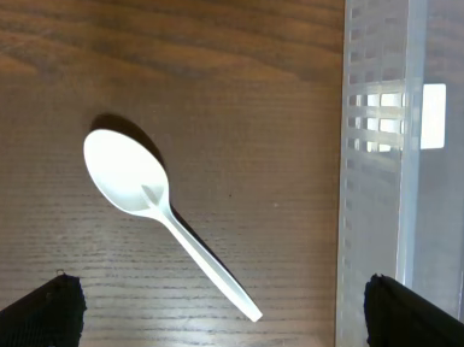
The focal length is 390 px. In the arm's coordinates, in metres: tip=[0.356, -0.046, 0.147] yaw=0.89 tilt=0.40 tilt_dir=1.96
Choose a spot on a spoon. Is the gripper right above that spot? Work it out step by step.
Spoon: at (127, 171)
Going straight down, the gripper lands at: (168, 187)
Offset right in the image ≈ -0.025 m
Offset up in the image ≈ 0.010 m
Image right, in the arm's axes = (cos(yaw), sin(yaw)) = (cos(0.89), sin(0.89)) = (0.629, 0.777)
Image up, in the arm's axes = (-sin(yaw), cos(yaw)) = (-0.777, 0.629)
Move = offset right · image right + offset up · image up = -0.025 · (0.629, 0.777) + 0.010 · (-0.777, 0.629) = (-0.023, -0.013) m
Goal = tip + move = (0.356, -0.046) + (-0.023, -0.013) = (0.333, -0.059) m
Distance to move = √((-0.023)² + (-0.013)²) = 0.026 m
Lined up (within 0.02 m)? 0.026 ≥ 0.02, so no
